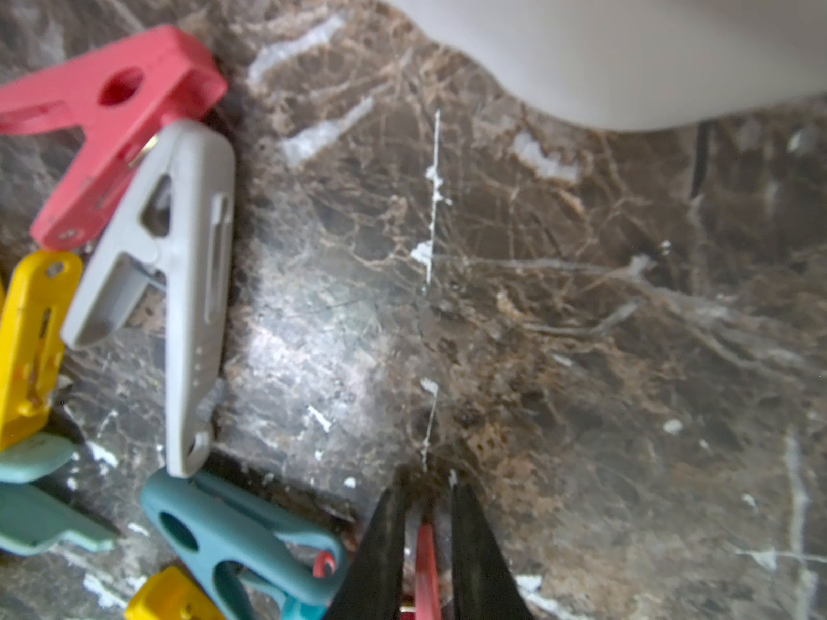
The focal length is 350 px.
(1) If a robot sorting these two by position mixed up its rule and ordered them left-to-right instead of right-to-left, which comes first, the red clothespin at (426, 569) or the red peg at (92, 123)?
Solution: The red peg
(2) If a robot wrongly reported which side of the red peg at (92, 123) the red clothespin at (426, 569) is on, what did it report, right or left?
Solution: Left
